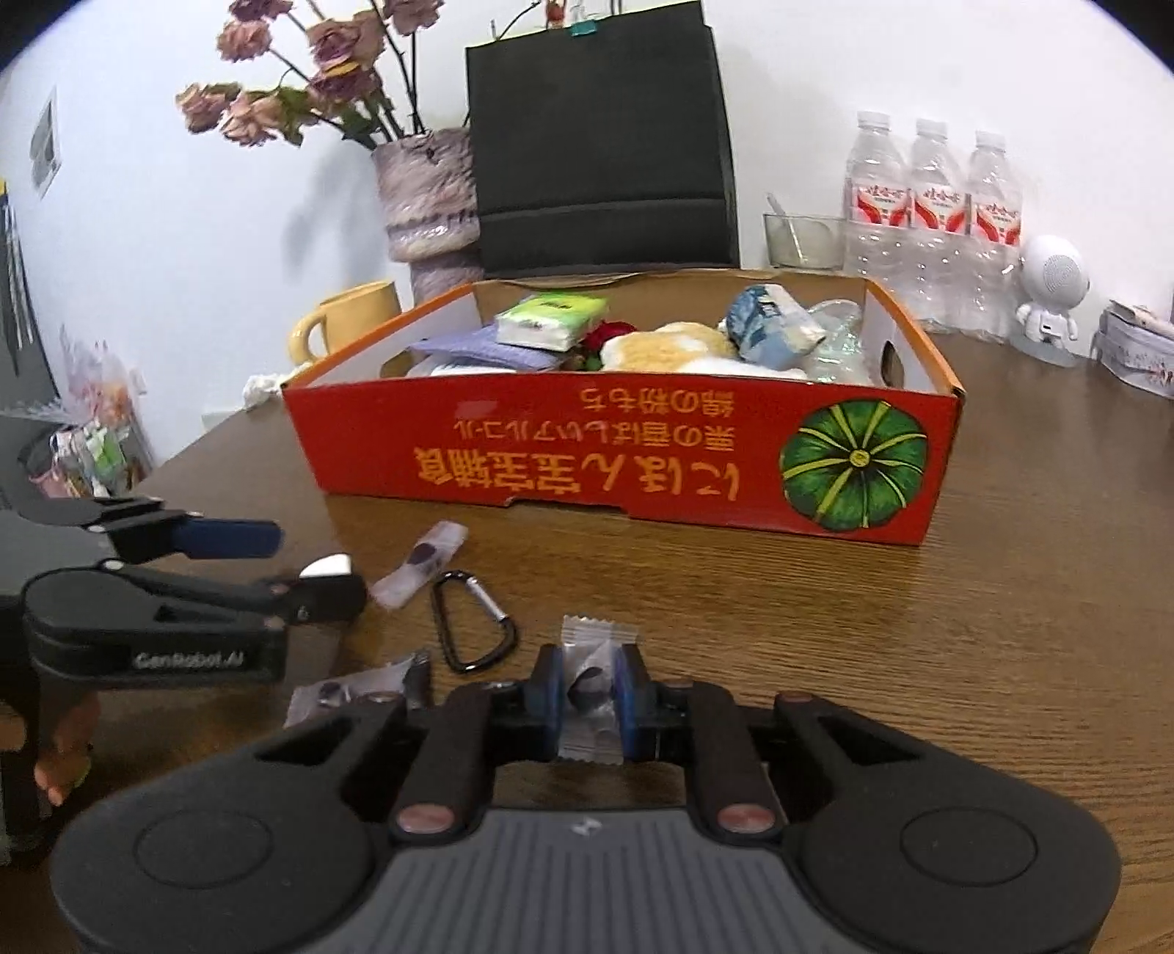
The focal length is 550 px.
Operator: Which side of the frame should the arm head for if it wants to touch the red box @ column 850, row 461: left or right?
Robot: Right
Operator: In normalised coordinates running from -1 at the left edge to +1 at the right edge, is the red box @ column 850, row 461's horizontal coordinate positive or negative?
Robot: Positive
